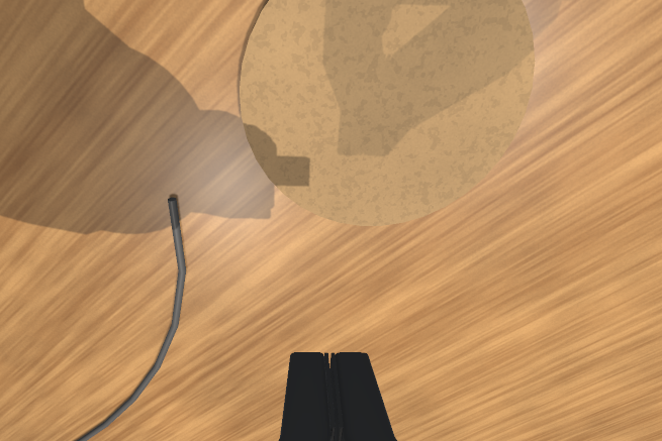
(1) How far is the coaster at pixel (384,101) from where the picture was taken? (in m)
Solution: Somewhere near 0.147 m.
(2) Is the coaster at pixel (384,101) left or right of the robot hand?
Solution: right
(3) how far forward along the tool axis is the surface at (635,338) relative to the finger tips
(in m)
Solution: 0.079 m more.
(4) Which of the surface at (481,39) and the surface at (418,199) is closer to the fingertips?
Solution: The surface at (418,199) is nearest.
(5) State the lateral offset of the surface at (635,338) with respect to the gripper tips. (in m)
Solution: 0.153 m right, approximately.
